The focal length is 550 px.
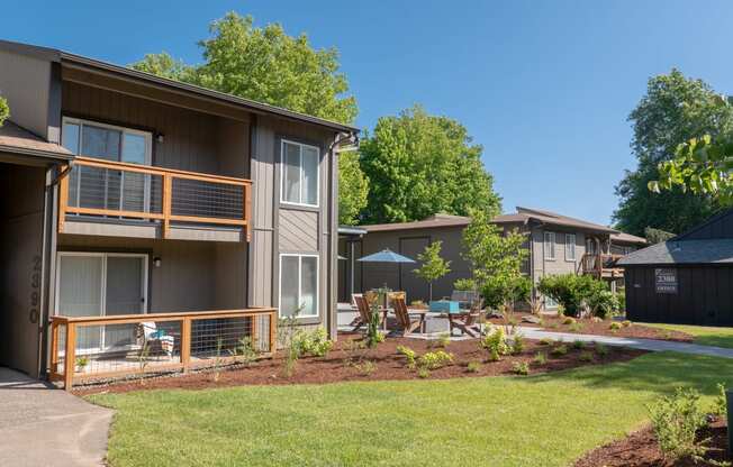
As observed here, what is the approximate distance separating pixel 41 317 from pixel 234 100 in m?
5.51

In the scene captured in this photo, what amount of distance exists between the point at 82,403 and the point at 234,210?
570cm

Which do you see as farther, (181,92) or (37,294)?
(181,92)

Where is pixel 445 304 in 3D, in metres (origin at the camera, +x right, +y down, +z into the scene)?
(2.33, 2.09, 16.03)

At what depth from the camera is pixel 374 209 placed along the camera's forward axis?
143 feet

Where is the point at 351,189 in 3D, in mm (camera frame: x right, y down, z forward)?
(-940, -2751, 33844)

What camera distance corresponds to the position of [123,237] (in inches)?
429

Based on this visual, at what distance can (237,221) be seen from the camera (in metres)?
11.7

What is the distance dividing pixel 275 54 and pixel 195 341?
24.2 meters

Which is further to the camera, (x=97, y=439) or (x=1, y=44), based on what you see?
(x=1, y=44)

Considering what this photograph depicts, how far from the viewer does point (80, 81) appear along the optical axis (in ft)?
31.9

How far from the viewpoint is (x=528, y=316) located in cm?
1964

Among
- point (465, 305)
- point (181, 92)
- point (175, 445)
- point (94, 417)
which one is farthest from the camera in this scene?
point (465, 305)

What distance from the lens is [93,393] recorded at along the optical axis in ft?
26.3

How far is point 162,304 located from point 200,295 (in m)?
0.94

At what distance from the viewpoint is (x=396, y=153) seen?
4316cm

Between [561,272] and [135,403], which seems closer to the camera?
[135,403]

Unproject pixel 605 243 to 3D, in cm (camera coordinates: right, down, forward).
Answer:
(1336, 53, 3056)

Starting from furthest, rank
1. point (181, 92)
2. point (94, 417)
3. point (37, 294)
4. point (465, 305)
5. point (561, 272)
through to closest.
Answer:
point (561, 272) > point (465, 305) > point (181, 92) > point (37, 294) > point (94, 417)

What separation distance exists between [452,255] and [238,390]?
1937 centimetres

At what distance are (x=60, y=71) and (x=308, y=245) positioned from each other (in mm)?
6290

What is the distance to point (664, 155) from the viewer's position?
4397 centimetres

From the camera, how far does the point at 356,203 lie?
3412cm
